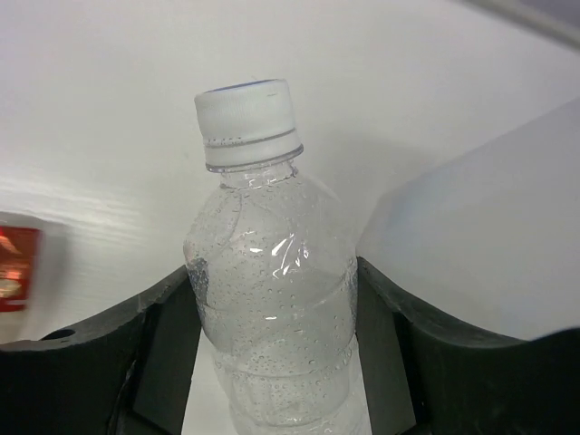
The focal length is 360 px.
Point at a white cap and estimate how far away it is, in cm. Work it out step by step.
Position in the image: (246, 120)
Endpoints: (202, 133), (293, 115)
Size in the image = √((293 − 202)² + (133 − 115)²) = 93 px
Physical size ≈ 3.0 cm
Depth = focal length × physical size ÷ size in the image = 360 × 3.0 ÷ 93 = 11.6 cm
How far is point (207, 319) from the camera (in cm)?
13.0
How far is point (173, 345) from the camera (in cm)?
10.6
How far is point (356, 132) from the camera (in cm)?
35.8
